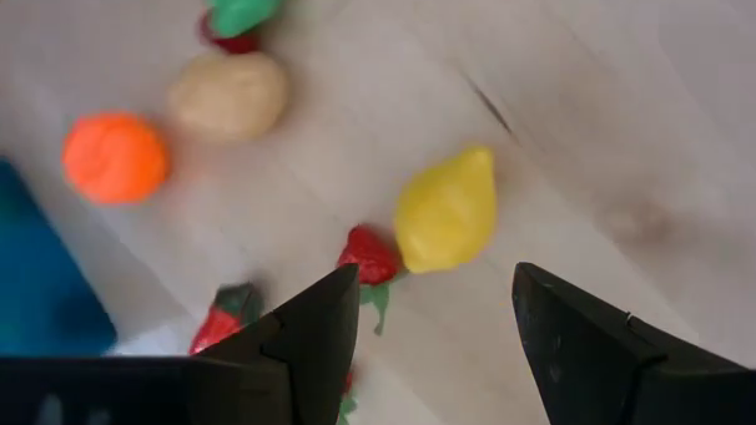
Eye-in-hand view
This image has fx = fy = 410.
Operator: Which way is the orange, left or right of the gripper jaws?
Robot: In the photo, the orange is found to the left of the gripper.
Operator: How far does the hand need to go straight ahead to be even with the yellow pear-shaped toy? No need to be exact.
Robot: The approach-axis offset between the TCP and the yellow pear-shaped toy is 2 in.
Operator: How much approach distance remains between the fingertips and the orange? No need to be exact.
Robot: The along-axis distance from the fingertips to the orange works out to 4 in.
